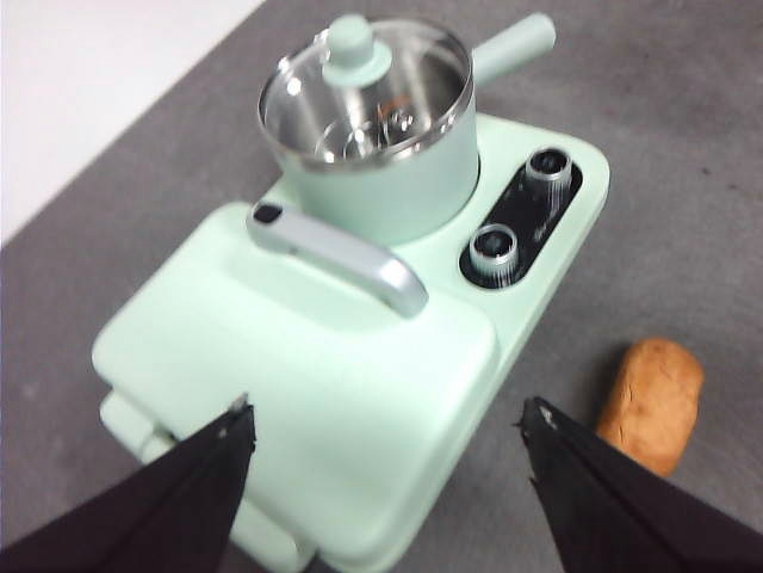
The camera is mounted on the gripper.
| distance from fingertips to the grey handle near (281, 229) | 25.9 cm. |
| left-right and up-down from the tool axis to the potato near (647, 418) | 15.4 cm right, then 11.8 cm down. |
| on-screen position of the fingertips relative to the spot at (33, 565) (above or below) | Above. |
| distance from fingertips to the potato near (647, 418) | 26.1 cm. |
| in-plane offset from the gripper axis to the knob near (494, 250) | 7.1 cm right, then 3.7 cm down. |
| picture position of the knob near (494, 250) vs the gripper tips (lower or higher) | Higher. |
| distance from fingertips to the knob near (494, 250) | 27.1 cm. |
